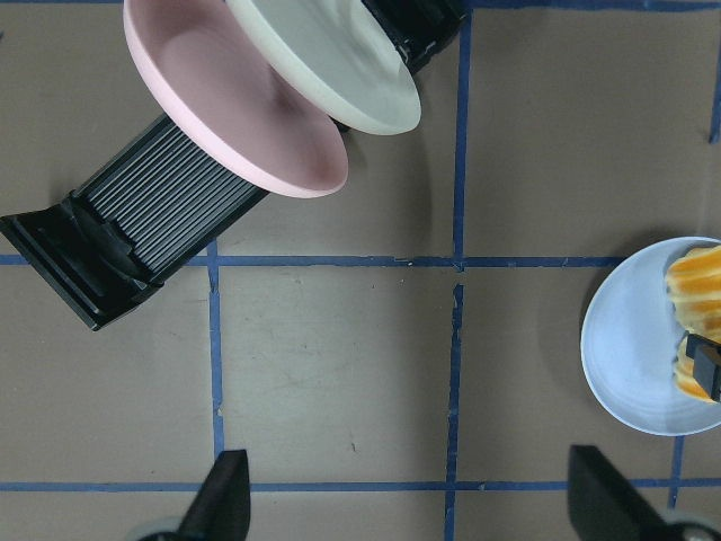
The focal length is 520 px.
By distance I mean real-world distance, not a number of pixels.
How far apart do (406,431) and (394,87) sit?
1.100 ft

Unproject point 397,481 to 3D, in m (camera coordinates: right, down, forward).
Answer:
(0.035, 0.219, 0.548)

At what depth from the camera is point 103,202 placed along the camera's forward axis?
483mm

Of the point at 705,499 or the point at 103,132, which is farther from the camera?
the point at 705,499

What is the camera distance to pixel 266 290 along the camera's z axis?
51.2 cm

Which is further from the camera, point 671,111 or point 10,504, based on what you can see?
point 10,504

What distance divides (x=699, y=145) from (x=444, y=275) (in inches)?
10.78

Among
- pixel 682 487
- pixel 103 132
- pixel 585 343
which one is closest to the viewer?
pixel 103 132

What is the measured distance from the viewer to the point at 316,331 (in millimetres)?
520

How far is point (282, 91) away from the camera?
1.529 ft

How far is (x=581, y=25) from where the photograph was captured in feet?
1.579

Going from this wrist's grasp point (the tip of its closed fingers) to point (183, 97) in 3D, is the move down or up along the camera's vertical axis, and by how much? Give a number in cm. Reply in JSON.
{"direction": "up", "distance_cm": 16.1}

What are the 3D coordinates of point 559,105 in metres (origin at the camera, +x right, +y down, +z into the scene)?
(0.184, -0.158, 0.492)

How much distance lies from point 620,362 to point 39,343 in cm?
58.0

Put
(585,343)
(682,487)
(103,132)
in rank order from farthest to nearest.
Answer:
(682,487), (585,343), (103,132)

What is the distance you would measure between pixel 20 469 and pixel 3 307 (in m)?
0.171

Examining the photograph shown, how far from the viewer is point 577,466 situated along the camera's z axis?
0.139 m

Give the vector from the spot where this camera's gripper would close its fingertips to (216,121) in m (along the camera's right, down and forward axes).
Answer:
(-0.107, -0.155, 0.175)

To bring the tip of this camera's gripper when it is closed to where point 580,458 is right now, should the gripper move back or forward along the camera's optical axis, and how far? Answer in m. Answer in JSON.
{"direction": "back", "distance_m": 0.024}

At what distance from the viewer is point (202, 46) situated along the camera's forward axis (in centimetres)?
40.5

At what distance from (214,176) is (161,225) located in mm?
68

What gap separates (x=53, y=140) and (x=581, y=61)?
49.7 centimetres

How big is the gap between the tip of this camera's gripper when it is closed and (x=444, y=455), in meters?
0.413

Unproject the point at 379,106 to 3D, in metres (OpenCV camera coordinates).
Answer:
(0.012, -0.126, 0.395)

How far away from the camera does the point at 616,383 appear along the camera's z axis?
53.2cm

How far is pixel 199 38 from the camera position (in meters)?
0.409
